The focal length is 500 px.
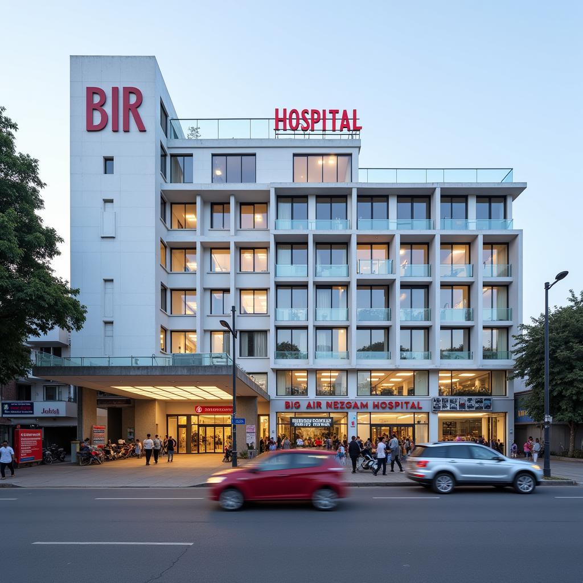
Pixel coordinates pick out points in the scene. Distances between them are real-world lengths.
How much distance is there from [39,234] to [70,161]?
14.6m

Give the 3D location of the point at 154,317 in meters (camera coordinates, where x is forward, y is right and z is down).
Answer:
(34.69, -9.42, 1.78)

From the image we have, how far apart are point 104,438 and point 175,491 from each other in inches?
697

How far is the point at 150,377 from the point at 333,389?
16.2 m

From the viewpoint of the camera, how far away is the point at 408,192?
125 ft

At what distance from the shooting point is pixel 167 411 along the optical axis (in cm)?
3894

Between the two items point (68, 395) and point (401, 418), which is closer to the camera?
point (401, 418)

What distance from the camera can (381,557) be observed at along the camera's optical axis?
8.12 metres

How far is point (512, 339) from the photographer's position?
3716 centimetres

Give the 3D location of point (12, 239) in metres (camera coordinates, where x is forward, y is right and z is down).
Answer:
(20.98, -11.59, -2.14)

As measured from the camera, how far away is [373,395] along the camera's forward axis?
122 feet

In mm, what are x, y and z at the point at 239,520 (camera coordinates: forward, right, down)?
(11180, -1142, 5079)

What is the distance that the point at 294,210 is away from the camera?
38.6 meters

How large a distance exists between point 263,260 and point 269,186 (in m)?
5.66

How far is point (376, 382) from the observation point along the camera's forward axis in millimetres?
37531

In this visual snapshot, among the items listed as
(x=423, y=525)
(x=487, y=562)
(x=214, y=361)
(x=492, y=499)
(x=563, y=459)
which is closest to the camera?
(x=487, y=562)

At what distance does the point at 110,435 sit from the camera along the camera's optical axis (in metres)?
40.5

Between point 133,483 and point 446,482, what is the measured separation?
11435 mm

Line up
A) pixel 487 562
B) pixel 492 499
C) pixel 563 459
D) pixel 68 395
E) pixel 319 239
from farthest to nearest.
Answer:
1. pixel 68 395
2. pixel 319 239
3. pixel 563 459
4. pixel 492 499
5. pixel 487 562

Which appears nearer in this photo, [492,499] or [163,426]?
[492,499]

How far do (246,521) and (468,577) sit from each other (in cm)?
529

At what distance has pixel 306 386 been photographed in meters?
37.7

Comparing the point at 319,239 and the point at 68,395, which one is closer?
the point at 319,239
